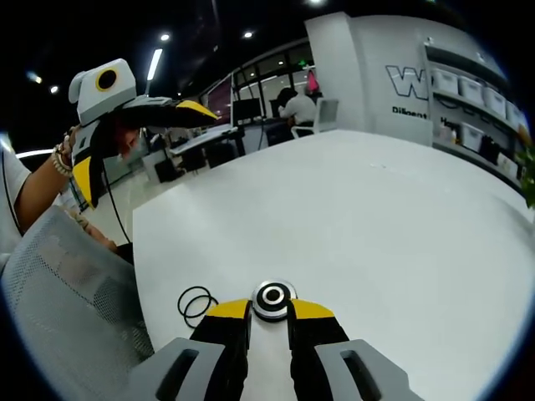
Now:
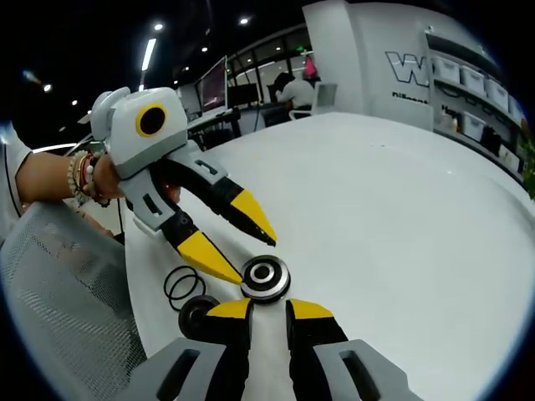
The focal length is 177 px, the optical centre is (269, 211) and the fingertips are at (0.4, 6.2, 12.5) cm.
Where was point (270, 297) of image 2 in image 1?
[279, 316]
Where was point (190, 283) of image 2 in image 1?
[204, 303]
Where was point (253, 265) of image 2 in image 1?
[265, 288]
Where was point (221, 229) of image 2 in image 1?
[230, 248]
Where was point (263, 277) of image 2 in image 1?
[274, 299]
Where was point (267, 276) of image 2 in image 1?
[278, 299]
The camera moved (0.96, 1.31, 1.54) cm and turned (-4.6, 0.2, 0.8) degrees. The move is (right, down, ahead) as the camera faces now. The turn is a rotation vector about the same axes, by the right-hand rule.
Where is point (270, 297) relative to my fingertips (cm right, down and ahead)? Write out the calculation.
Same point in image 1: (279, 316)
Lens distortion: too large to triangulate
Estimated depth ≈ 12.3 cm
Right of the camera ≈ 0.0 cm
Down from the camera ≈ 6.5 cm
From the fingertips = (right, down, depth) − fingertips = (0.0, 6.5, 12.3) − (0.4, 6.2, 12.5) = (-0.4, 0.3, -0.2) cm
Between the fingers? yes
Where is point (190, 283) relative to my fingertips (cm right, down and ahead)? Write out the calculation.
Same point in image 1: (204, 303)
Lens distortion: large, but it mostly cancels out here
Without the rotation = (204, 303) rotated by (4.6, -0.2, -0.8) degrees = (207, 287)
Shift in x = 207 − 190 = 17 px
Pixels from centre = 207 − 269 = -62 px
Depth = (focal length × move right − pixels from centre × move ahead) ÷ shift = (177 × 0.96 − (-62) × 1.54) ÷ 17 = (169.92 − (-95.48)) ÷ 17 = 265.4 ÷ 17 = 15.6 cm
Right of the camera ≈ -8.1 cm
Down from the camera ≈ 7.3 cm
From the fingertips = (right, down, depth) − fingertips = (-8.1, 7.3, 15.6) − (0.4, 6.2, 12.5) = (-8.5, 1.1, 3.1) cm
Between the fingers? no
